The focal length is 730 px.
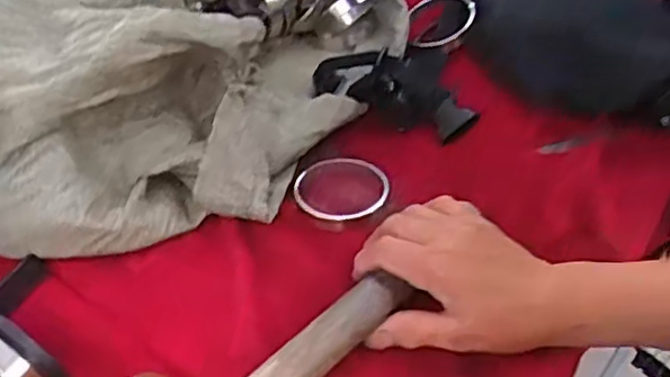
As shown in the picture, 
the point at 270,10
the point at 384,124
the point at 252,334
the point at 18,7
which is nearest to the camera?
the point at 252,334

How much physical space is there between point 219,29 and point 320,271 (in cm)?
19.4

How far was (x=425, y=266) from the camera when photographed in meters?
0.461

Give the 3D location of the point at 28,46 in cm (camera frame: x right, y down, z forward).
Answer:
(-22.3, -10.3, 53.3)

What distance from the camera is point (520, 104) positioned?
0.662 metres

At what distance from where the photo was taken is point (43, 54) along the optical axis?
0.525 m

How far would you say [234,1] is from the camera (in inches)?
27.85

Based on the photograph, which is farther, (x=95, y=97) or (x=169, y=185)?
(x=169, y=185)

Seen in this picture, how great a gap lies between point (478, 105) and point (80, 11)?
0.335 m

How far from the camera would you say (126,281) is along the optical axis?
1.681 feet

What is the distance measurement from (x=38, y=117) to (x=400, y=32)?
1.187 feet

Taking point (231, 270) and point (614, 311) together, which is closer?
point (614, 311)

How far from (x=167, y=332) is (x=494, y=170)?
0.913ft

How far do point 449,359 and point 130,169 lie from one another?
273mm

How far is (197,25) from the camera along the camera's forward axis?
21.05 inches

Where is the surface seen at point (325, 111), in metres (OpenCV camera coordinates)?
(-0.008, -0.064, 0.612)

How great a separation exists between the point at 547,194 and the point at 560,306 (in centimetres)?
14.8

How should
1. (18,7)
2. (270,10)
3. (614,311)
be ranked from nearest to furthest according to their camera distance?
1. (614,311)
2. (18,7)
3. (270,10)

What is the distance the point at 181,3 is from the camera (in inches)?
24.60

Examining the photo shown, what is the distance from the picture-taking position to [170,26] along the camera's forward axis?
52.5cm

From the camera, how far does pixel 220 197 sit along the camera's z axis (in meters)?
0.531

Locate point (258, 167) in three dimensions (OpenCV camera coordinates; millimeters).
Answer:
(-56, -16, 541)

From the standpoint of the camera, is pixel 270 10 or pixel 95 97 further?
pixel 270 10
